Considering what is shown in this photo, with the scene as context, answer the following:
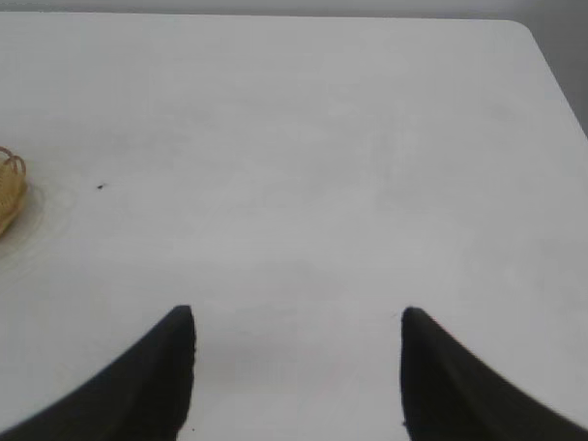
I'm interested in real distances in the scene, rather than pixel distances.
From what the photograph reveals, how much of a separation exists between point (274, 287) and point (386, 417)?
11.6 centimetres

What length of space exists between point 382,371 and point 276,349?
0.071 m

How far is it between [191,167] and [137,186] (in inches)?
1.89

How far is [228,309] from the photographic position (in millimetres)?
354

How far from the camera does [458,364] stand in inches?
3.66

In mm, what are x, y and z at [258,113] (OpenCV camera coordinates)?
(-35, -106, 492)

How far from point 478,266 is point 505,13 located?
0.425 m

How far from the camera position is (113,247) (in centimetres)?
38.9

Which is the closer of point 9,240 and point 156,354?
point 156,354

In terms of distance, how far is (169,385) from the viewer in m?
0.100

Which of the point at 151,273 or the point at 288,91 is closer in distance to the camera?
the point at 151,273

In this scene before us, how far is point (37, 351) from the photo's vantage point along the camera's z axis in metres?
0.337

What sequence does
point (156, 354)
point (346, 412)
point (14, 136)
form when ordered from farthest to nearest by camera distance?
point (14, 136), point (346, 412), point (156, 354)

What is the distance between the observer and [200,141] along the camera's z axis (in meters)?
0.466

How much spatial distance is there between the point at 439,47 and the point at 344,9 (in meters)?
0.145

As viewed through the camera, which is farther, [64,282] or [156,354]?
[64,282]

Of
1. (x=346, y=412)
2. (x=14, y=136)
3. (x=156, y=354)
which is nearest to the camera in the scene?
(x=156, y=354)

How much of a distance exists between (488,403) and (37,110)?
51.7 centimetres

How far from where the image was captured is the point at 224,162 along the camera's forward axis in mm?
448

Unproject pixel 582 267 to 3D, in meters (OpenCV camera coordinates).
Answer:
(0.220, 0.036, 0.379)

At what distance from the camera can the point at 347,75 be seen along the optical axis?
53.0 centimetres

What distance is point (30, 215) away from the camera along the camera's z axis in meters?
0.408

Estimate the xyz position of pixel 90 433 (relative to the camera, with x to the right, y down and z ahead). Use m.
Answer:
(-0.028, 0.030, 0.070)
